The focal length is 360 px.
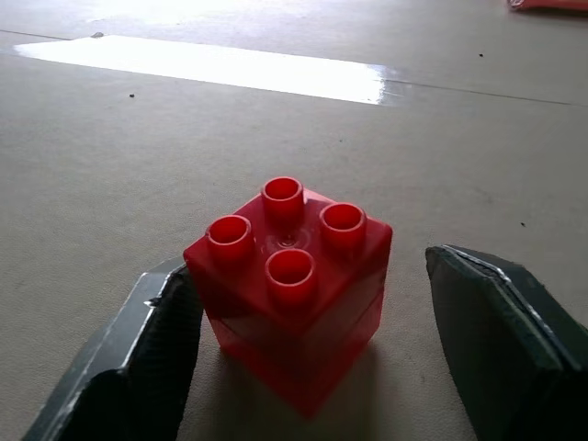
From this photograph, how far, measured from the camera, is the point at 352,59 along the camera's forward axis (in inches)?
9.06

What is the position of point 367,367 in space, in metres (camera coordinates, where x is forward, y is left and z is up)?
(0.092, -0.020, -0.038)

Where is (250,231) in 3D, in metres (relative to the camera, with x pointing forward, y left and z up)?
(0.074, 0.008, -0.002)

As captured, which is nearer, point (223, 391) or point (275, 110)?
point (223, 391)

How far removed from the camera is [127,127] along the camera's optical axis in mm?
177

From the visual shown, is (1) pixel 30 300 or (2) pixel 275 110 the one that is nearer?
(1) pixel 30 300

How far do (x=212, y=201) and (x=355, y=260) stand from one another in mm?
76

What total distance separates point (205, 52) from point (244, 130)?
0.341ft

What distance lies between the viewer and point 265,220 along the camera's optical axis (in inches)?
3.28

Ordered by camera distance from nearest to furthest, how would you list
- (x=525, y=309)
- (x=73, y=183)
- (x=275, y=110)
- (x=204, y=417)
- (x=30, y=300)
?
1. (x=525, y=309)
2. (x=204, y=417)
3. (x=30, y=300)
4. (x=73, y=183)
5. (x=275, y=110)

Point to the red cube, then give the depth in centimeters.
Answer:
(289,286), 6.3 centimeters

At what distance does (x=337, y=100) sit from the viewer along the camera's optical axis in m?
0.191

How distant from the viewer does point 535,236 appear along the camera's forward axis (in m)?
0.121

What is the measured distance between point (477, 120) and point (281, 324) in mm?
160

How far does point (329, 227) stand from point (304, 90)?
0.146 m

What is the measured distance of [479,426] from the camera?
0.070m

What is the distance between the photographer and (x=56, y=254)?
118mm

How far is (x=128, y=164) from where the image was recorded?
0.154m
